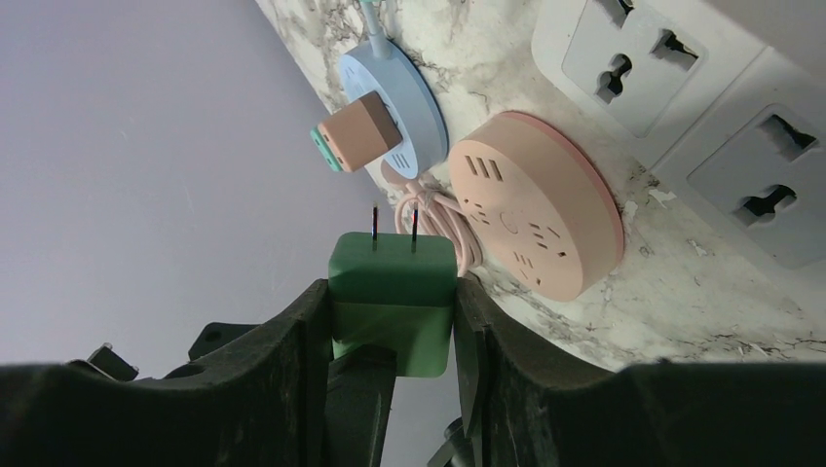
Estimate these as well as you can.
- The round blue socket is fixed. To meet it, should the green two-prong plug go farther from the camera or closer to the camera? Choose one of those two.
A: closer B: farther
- B
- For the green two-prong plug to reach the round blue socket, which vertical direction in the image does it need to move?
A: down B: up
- B
